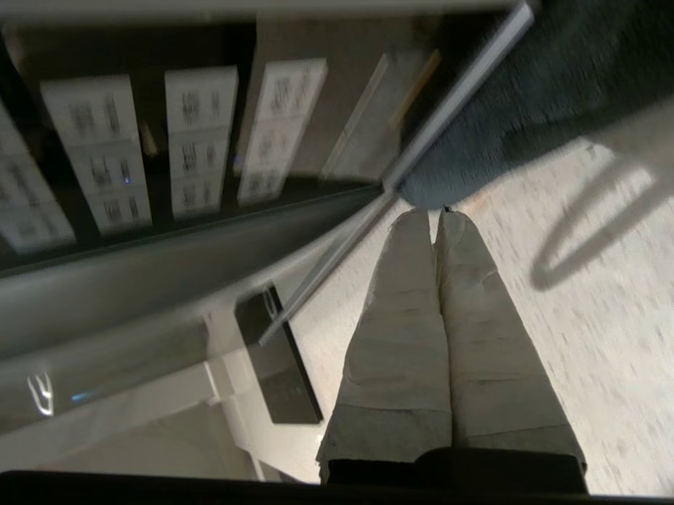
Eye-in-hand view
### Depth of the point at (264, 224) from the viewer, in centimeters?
It's 17.8 centimeters away.

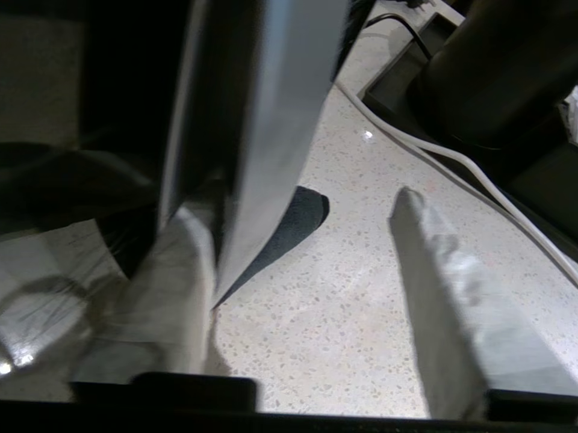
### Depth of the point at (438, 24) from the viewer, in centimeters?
It's 53.3 centimeters away.

